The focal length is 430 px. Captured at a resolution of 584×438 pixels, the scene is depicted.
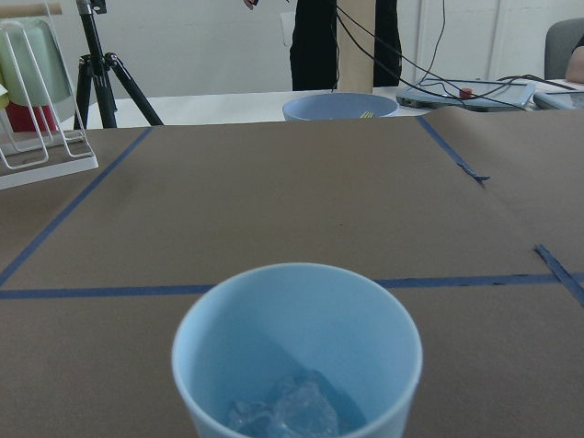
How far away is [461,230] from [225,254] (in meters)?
0.192

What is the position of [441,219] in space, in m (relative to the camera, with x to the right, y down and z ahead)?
(0.128, 0.000, 0.366)

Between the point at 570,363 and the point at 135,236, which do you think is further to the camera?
the point at 135,236

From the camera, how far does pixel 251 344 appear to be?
16.9 centimetres

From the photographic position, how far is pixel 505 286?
0.285m

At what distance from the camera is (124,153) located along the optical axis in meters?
0.552

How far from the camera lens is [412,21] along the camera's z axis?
2.317m

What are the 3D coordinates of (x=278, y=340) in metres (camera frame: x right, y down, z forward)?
(-0.006, 0.049, 0.174)

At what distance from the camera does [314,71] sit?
4.891 feet

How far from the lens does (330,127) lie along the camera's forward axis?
609 millimetres

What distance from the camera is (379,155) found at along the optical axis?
503 mm

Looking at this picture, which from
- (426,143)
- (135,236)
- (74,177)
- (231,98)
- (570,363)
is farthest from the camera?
(231,98)

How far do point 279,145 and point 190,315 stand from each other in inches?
16.73

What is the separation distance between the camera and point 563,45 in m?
1.521

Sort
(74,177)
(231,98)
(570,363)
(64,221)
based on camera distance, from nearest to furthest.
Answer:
(570,363) → (64,221) → (74,177) → (231,98)

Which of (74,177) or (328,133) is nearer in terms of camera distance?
(74,177)

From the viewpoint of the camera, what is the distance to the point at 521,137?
538 millimetres

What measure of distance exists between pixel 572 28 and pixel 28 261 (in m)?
1.816

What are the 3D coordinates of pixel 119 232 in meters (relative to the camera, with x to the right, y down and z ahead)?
(-0.150, 0.012, 0.372)

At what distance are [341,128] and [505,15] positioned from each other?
2226 mm

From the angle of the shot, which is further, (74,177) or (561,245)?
(74,177)

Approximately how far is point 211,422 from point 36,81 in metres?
0.494

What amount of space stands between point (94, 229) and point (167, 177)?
0.117m
